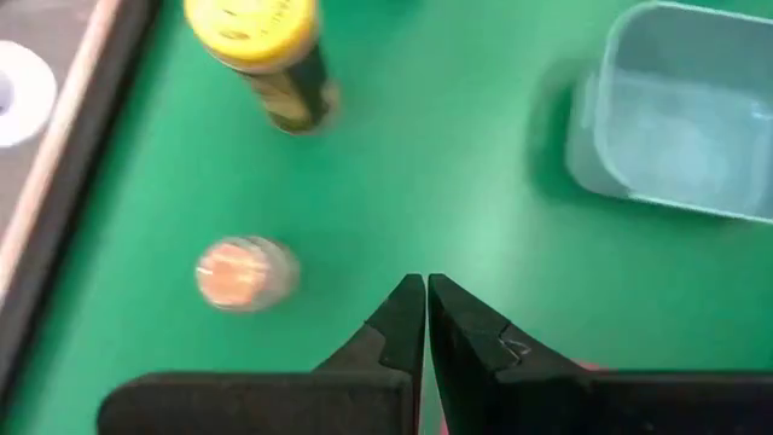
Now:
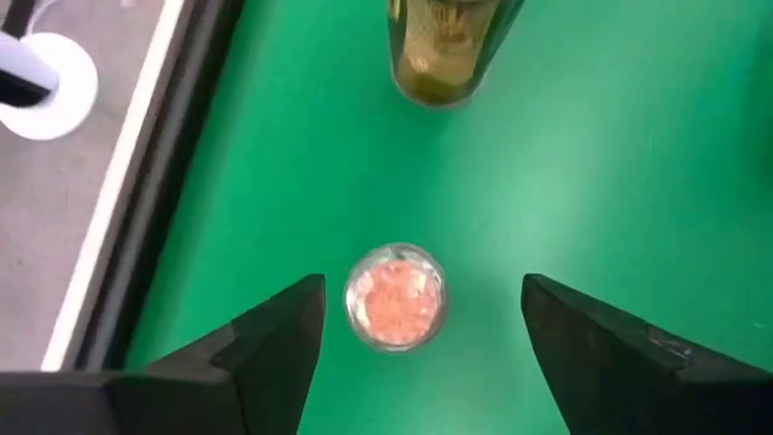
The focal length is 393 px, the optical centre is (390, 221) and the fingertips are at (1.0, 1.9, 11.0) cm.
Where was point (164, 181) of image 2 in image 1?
[78, 188]
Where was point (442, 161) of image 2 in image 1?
[302, 173]
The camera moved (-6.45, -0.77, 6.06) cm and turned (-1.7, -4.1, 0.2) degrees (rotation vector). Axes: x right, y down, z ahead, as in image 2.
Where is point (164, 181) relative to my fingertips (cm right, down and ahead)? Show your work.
Same point in image 1: (78, 188)
Lens distortion: too large to triangulate
Estimated depth ~ 19.2 cm
Right of the camera = (x - centre x) * depth / focal length = (164 - 390) * 19.2 / 393 = -11.0 cm
Down from the camera = (y - centre y) * depth / focal length = (181 - 221) * 19.2 / 393 = -2.0 cm
From the fingertips = (right, down, depth) - fingertips = (-11.0, -2.0, 19.2) - (1.0, 1.9, 11.0) = (-12.0, -3.9, 8.2) cm
Is that point where the fingertips would close? no
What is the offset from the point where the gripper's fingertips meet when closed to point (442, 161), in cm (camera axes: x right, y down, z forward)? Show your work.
Same point in image 1: (302, 173)
Lens distortion: small
Corrected for the turn = (302, 173) rotated by (1.7, 4.1, -0.2) degrees = (331, 162)
Shift in x = 331 - 442 = -111 px
Pixels from centre = 331 - 390 = -59 px
Depth = (focal length * move right - pixels from centre * move ahead) / shift = (393 * (-6.45) - (-59) * 6.06) / (-111) = (-2534.85 - (-357.54)) / (-111) = -2177.31 / (-111) = 19.6 cm
Right of the camera = (x - centre x) * depth / focal length = (442 - 390) * 19.6 / 393 = 2.6 cm
Down from the camera = (y - centre y) * depth / focal length = (161 - 221) * 19.6 / 393 = -3.0 cm
From the fingertips = (right, down, depth) - fingertips = (2.6, -3.0, 19.6) - (1.0, 1.9, 11.0) = (1.6, -4.9, 8.6) cm
Is that point where the fingertips would close? no
